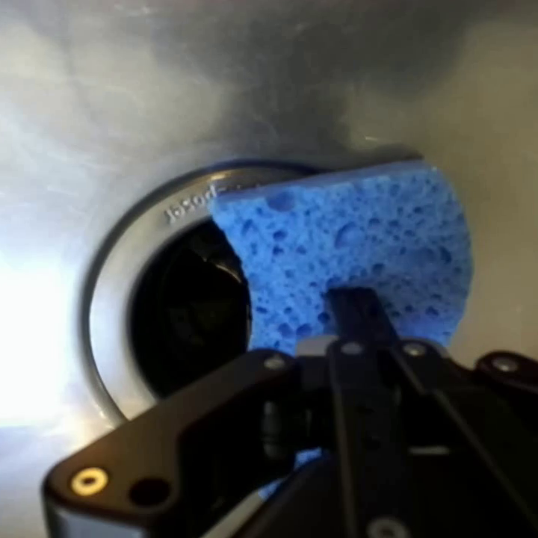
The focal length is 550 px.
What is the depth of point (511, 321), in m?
0.189
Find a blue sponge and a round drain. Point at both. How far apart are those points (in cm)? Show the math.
Blue sponge: pixel (363, 226), depth ≈ 15.7 cm
Round drain: pixel (167, 294), depth ≈ 20.9 cm
Offset across the image ≈ 6.7 cm
Depth offset = 20.9 − 15.7 = 5.2 cm
Distance = √(offset across the image² + depth offset²) = √(6.7² + 5.2²) = 8.5 cm
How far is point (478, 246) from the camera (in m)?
0.179
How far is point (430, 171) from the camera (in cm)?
15.0
